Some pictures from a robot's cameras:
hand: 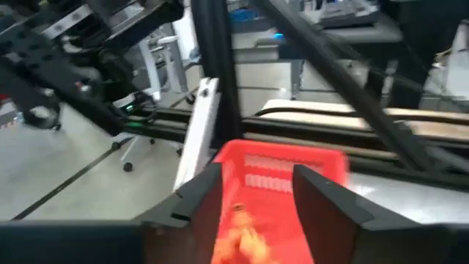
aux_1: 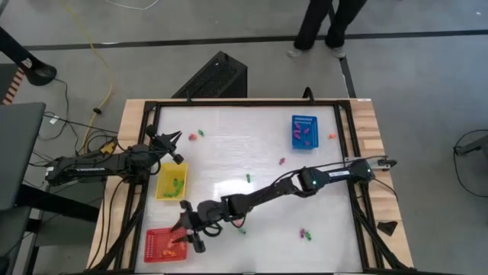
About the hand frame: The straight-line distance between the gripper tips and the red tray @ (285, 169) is 12.6 cm.
